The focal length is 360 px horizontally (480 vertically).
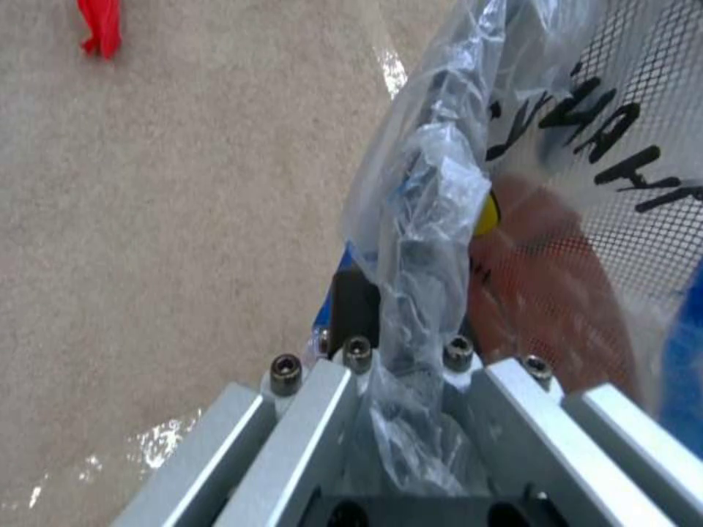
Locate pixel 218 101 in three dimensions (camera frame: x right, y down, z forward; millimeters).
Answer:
(-185, -168, 492)

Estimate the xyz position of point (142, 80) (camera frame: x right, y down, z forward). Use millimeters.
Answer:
(-279, -183, 471)

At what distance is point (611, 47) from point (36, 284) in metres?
0.499

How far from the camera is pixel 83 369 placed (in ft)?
1.183

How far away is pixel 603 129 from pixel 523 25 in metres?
0.070

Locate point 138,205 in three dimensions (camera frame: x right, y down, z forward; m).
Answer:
(-0.254, -0.052, 0.422)

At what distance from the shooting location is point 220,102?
19.40 inches

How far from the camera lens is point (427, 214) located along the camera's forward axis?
96mm

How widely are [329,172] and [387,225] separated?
0.416 metres

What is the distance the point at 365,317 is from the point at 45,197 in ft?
1.490

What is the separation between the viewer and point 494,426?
84 mm

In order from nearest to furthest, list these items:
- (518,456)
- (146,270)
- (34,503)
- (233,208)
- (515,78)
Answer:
(518,456)
(515,78)
(34,503)
(146,270)
(233,208)

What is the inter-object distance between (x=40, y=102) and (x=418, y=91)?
1.701 feet

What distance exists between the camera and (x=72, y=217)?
399 mm

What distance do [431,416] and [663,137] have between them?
0.151 metres

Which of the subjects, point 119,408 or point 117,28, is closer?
point 119,408

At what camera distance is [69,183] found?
409mm

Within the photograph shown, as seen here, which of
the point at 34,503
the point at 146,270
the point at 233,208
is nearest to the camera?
the point at 34,503

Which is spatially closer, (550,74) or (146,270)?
(550,74)

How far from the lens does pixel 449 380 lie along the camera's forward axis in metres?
0.094

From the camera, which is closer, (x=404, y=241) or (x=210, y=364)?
(x=404, y=241)

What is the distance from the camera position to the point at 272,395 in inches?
3.66

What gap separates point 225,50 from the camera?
520 millimetres
